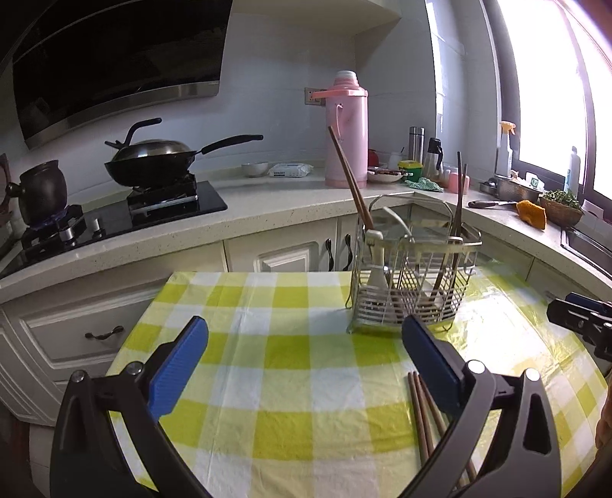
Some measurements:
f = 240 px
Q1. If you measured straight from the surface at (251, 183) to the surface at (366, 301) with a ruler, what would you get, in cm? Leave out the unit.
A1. 63.5

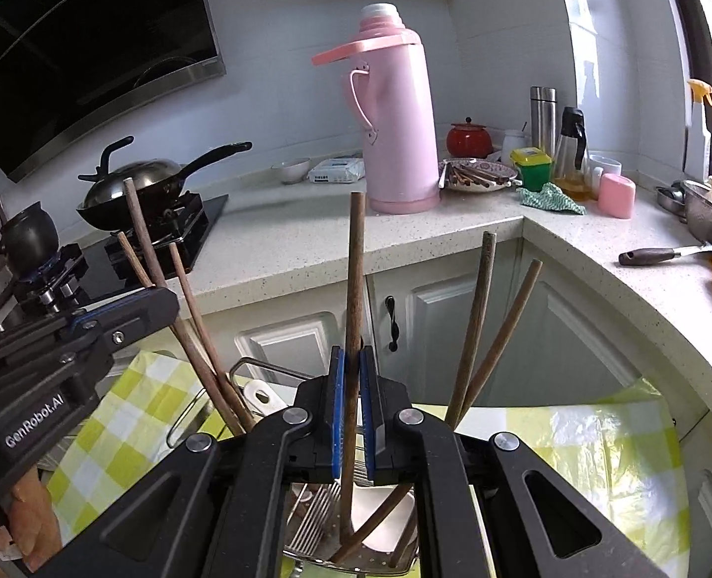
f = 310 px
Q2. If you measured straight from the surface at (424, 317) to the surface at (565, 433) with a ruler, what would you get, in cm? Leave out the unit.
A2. 33.7

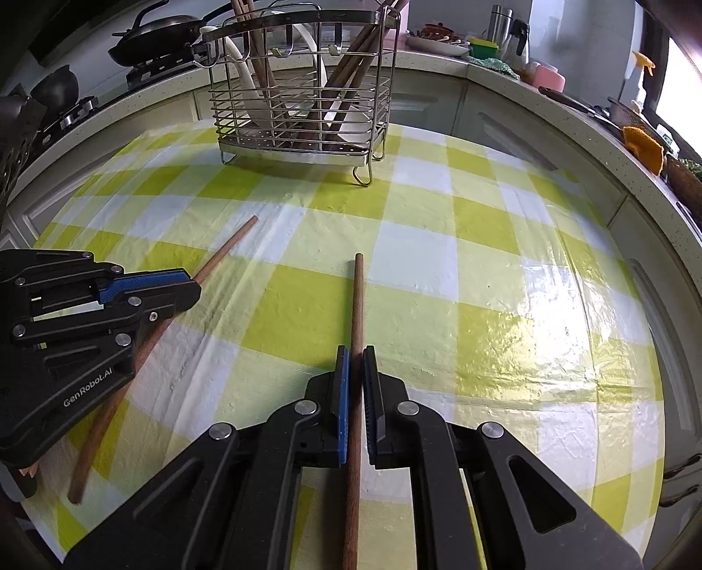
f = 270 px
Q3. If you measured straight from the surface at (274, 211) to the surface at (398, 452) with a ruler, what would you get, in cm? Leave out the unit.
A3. 18.1

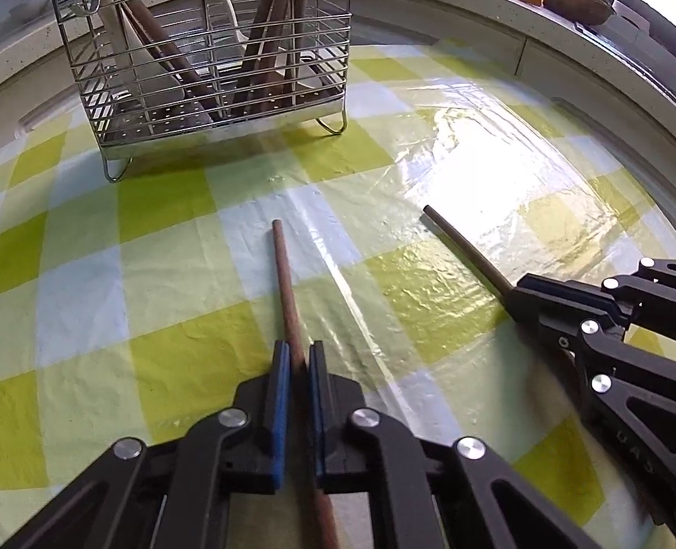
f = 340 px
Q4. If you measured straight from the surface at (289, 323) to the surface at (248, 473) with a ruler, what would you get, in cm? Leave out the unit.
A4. 7.7

